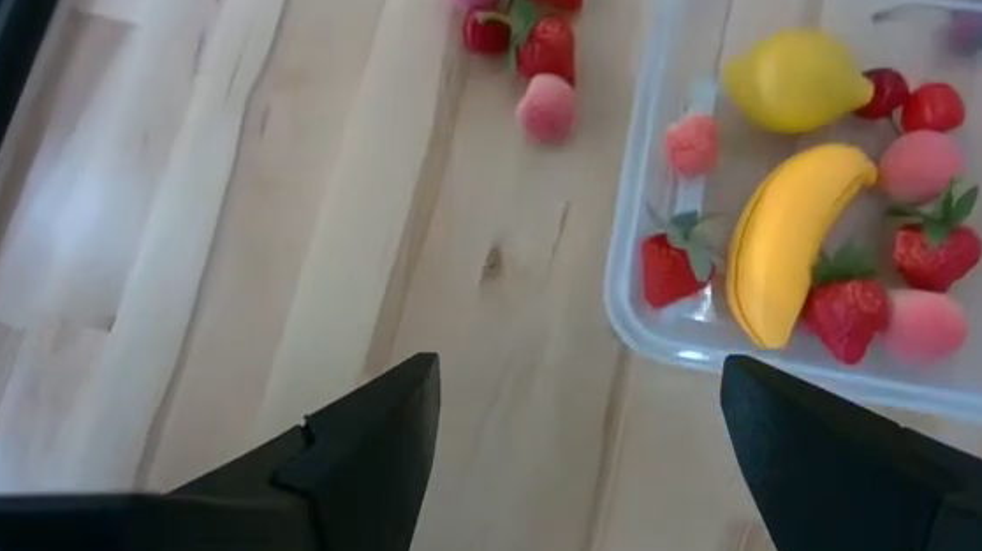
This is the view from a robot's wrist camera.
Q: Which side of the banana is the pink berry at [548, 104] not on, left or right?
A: right
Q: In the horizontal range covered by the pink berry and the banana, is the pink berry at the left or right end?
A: left
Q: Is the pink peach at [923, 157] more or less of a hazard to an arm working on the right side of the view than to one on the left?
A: more
